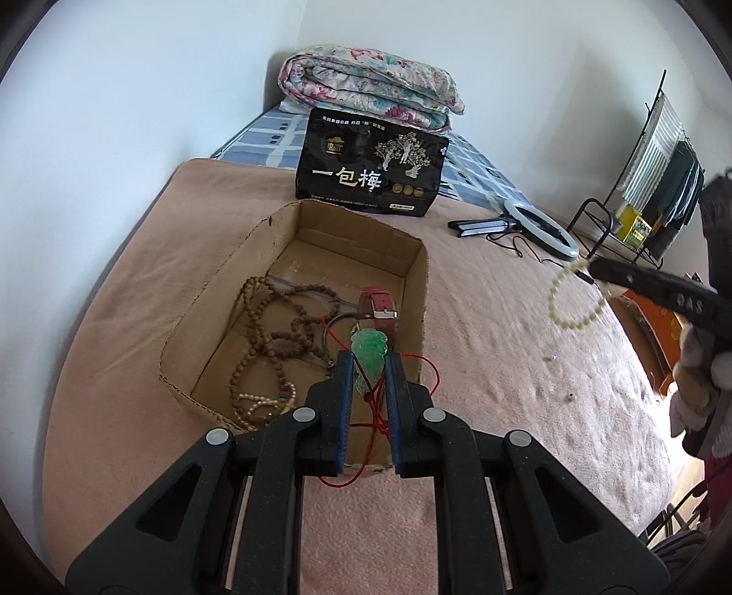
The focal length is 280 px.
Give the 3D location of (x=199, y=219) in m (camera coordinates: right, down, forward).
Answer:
(-0.237, -0.098, 0.341)

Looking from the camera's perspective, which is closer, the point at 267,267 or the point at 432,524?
the point at 432,524

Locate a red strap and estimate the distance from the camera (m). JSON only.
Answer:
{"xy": [379, 307], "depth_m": 0.238}

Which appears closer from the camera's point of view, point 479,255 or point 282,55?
point 479,255

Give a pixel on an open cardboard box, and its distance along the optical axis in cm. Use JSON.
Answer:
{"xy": [423, 275], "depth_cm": 28.6}

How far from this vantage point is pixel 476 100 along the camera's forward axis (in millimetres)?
1296

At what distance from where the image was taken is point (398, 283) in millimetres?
352

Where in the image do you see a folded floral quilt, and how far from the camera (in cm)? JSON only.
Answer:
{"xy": [371, 92], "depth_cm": 88.6}

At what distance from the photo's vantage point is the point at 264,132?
27.49 inches

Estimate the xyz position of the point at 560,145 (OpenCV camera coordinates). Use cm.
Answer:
(137.2, -101.7, 146.5)

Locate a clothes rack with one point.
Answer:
[654, 183]

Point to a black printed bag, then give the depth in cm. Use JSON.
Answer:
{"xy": [371, 174], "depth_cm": 42.0}

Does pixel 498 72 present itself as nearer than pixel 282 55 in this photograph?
No

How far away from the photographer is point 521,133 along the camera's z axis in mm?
1437

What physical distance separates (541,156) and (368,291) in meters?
2.01

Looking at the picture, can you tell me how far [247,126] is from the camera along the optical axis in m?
0.74

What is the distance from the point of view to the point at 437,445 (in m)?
0.07

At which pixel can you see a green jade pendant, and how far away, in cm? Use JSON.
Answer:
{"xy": [369, 353], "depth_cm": 12.4}

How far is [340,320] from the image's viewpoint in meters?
0.29

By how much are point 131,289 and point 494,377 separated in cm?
42.2

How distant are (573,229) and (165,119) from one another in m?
2.52

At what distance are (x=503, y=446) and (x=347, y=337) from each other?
219mm

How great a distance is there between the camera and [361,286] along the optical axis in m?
0.33
